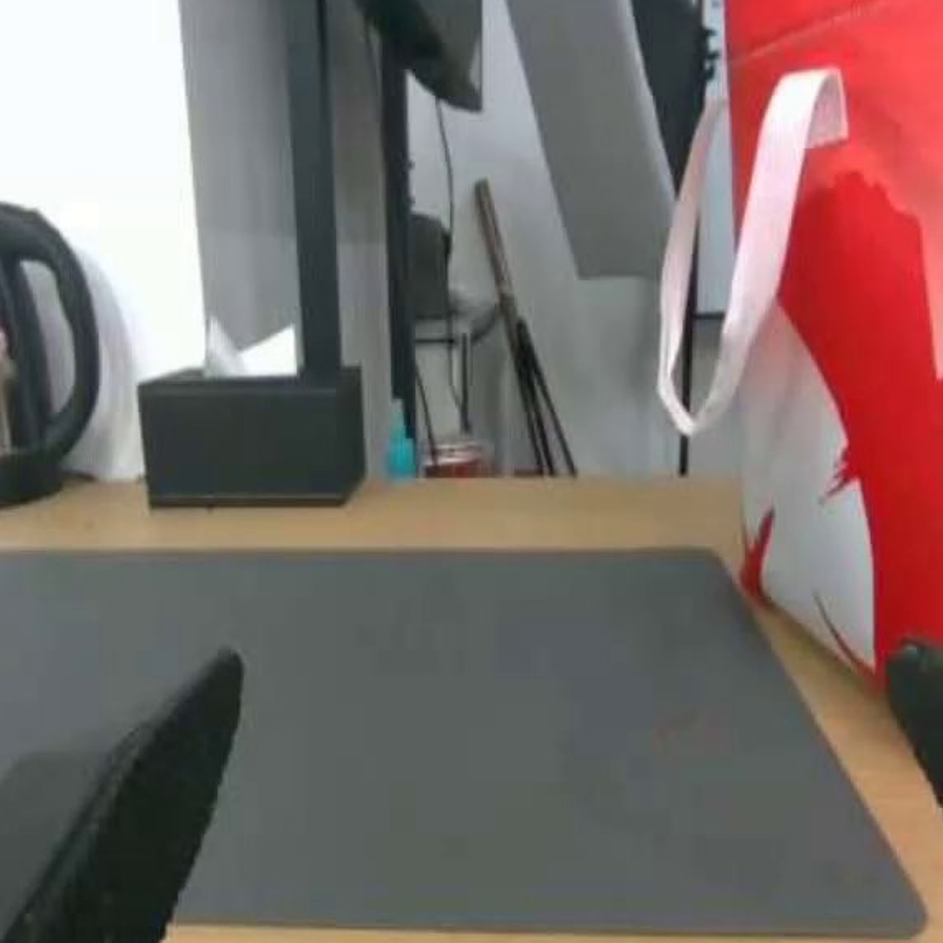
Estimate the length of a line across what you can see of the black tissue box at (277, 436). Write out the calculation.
Real span ≈ 21.5 cm
Edges: (143, 440), (364, 435)
Span in the image = √((364 − 143)² + (440 − 435)²) = 221 px
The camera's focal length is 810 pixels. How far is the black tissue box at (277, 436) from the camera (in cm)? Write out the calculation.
Distance = focal length × real span / span in the image = 810 × 21.5 / 221 = 78.8 cm
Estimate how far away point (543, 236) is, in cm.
332.7
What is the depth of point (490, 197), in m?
3.207
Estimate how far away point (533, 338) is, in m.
3.451
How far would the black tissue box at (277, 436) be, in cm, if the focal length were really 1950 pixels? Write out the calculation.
Distance = focal length × real span / span in the image = 1950 × 21.5 / 221 = 189.7 cm
